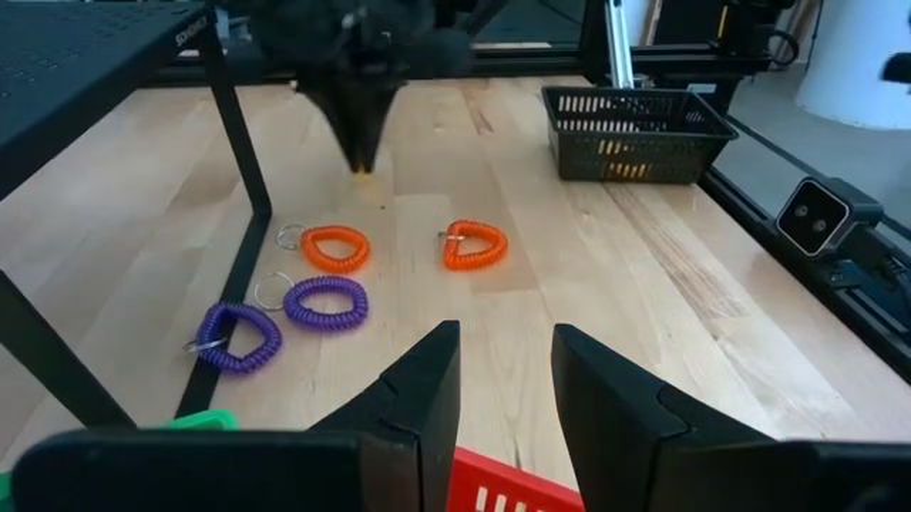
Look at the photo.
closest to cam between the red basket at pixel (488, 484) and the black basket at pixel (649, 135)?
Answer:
the red basket
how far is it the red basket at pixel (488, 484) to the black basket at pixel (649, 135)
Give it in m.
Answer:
0.330 metres
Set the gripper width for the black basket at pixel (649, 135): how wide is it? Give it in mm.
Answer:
152 millimetres
